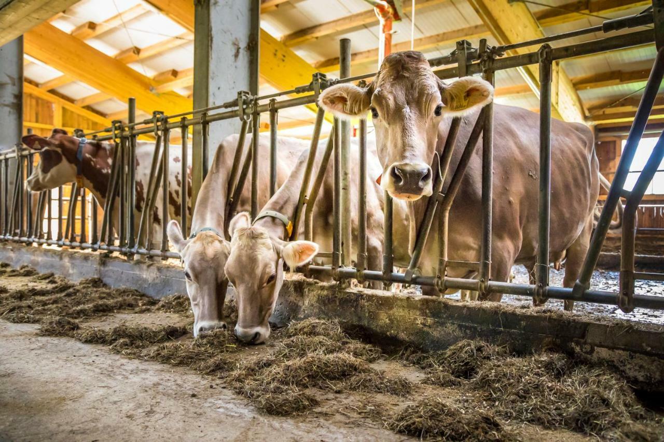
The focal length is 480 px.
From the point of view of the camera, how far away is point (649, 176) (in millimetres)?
2037

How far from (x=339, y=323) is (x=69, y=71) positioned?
13.3 meters

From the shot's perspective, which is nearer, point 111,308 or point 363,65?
point 111,308

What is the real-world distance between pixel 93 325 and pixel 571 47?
3558mm

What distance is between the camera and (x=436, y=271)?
9.81 feet

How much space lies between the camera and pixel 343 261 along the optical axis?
3.50 meters

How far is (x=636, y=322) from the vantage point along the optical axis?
211 centimetres

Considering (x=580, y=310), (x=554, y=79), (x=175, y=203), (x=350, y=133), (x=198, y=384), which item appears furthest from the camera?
(x=554, y=79)

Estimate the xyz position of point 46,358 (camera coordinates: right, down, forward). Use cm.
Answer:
(-159, 77, 270)

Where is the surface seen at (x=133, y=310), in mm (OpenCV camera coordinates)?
(-1696, 767, 4137)

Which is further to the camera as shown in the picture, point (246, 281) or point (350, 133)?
point (350, 133)

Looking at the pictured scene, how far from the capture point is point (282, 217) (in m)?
3.45

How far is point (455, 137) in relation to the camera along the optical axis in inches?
109

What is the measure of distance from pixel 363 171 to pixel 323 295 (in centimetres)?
87

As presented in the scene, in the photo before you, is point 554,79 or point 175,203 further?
point 554,79

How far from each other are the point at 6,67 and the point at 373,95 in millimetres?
9326

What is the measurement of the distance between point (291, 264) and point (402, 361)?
3.06 feet

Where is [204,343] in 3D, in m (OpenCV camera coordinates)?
(-0.76, 0.73, 2.86)

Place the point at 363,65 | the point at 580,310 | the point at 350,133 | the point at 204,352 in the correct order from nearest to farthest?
the point at 204,352
the point at 350,133
the point at 580,310
the point at 363,65

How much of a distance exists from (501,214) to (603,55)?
23.9ft

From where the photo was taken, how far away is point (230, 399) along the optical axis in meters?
2.10

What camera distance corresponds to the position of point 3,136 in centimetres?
903

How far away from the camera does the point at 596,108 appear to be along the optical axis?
35.7 ft
